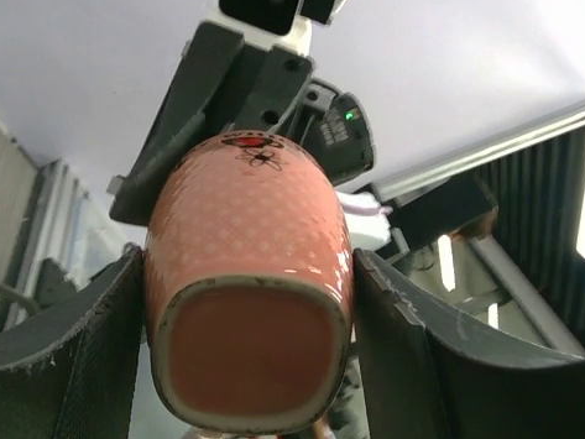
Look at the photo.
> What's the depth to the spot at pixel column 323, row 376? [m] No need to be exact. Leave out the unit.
0.12
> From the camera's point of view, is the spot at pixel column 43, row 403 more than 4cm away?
Yes
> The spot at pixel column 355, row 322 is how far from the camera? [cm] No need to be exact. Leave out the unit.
14
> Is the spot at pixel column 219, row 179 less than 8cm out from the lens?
No
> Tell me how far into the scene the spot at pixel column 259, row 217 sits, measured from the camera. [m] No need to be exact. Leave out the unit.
0.12
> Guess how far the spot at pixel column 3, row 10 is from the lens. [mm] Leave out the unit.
581
